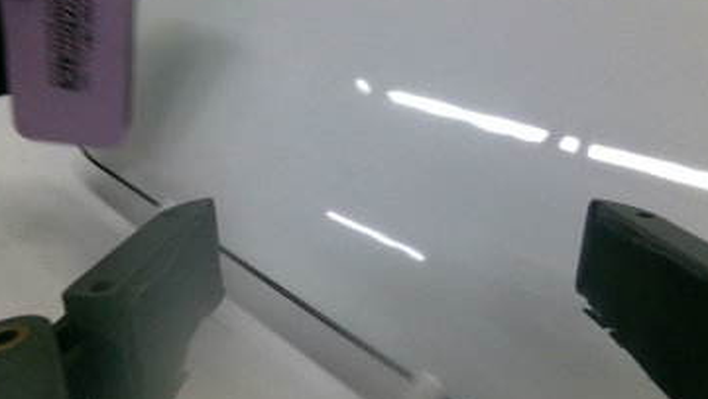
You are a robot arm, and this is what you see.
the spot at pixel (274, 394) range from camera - 7.5 inches.
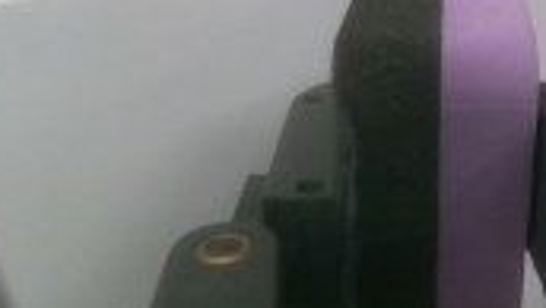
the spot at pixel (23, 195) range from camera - 6.8 inches.
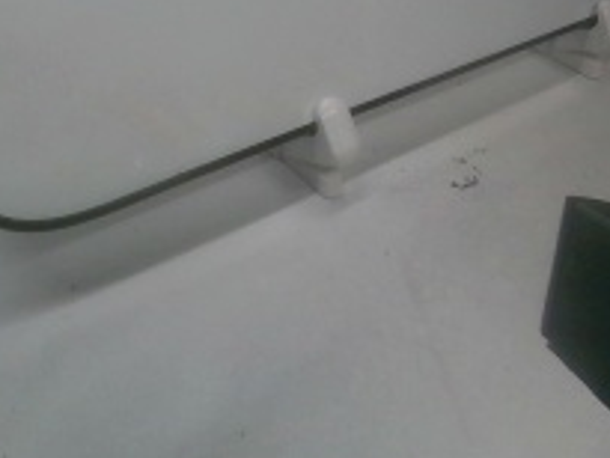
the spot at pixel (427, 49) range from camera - 9.8 inches.
